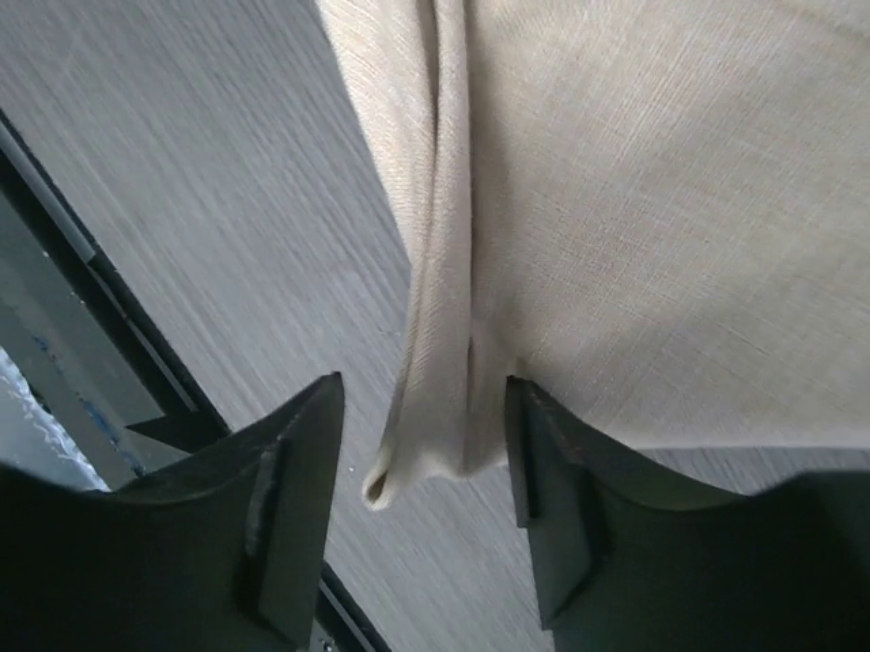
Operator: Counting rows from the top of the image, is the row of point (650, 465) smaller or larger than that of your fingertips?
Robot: Larger.
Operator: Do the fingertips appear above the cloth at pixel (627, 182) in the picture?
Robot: No.
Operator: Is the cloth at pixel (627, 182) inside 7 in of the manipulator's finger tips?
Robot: Yes.
